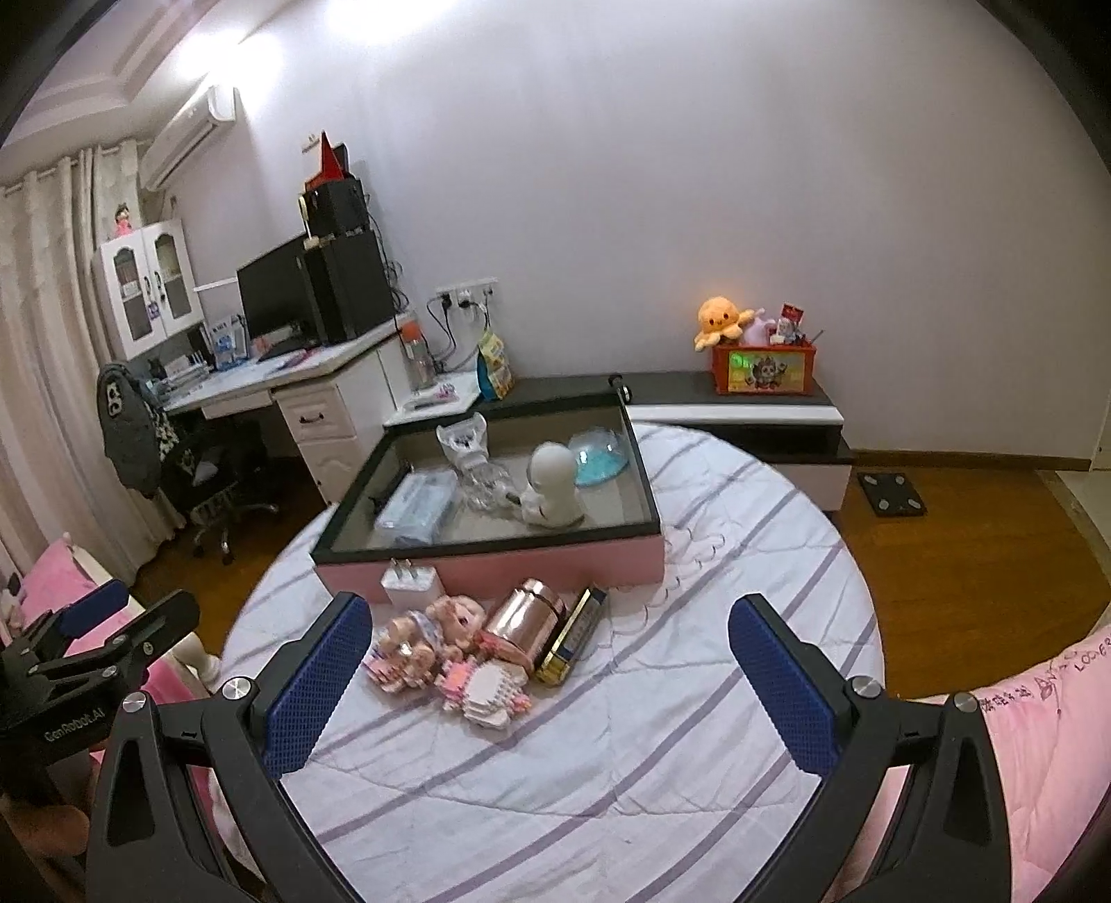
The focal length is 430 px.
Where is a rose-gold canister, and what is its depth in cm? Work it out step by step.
Position in the image: (522, 625)
Edge pixels: (497, 606), (550, 636)
Size in the image = sqrt((550 - 497)^2 + (636 - 606)^2) = 61 px
Real size ≈ 3.8 cm
Distance from the camera = focal length * real size / size in the image = 430 * 3.8 / 61 = 26.8 cm
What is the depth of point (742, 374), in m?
1.179
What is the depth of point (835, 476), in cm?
109.2
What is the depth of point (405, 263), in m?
1.418
